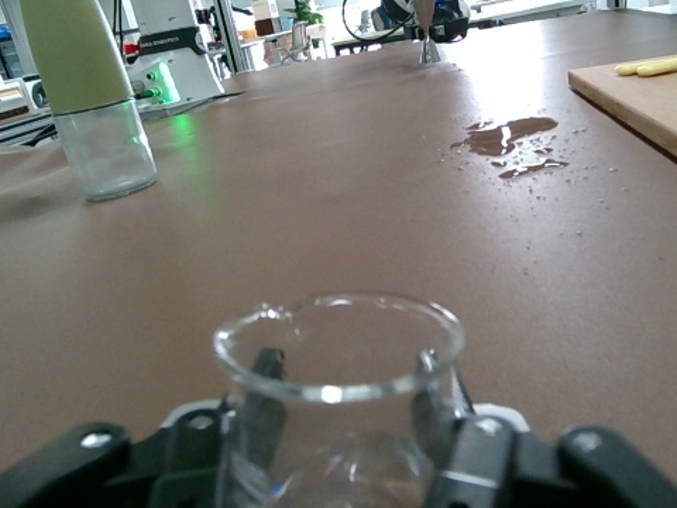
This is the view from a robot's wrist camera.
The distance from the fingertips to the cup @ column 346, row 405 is 3.4 centimeters.
